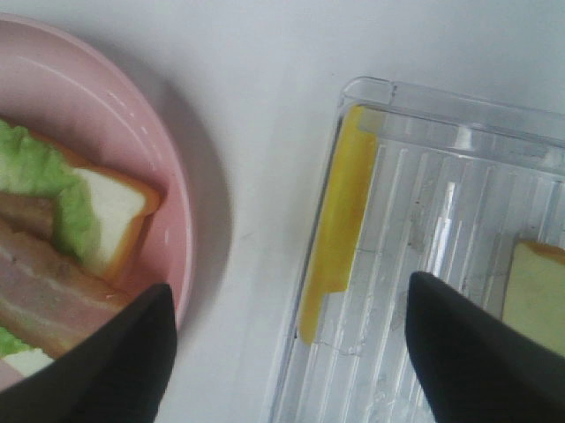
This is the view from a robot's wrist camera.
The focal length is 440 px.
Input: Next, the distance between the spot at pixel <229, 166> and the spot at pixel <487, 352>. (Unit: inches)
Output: 6.6
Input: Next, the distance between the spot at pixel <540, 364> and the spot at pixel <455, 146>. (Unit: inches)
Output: 6.4
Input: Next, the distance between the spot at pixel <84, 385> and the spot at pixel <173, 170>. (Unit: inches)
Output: 5.7
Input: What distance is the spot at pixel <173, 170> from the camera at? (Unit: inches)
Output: 8.2
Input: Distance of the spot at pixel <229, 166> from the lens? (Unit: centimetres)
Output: 22.8
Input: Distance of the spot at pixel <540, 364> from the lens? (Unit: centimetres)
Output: 7.6
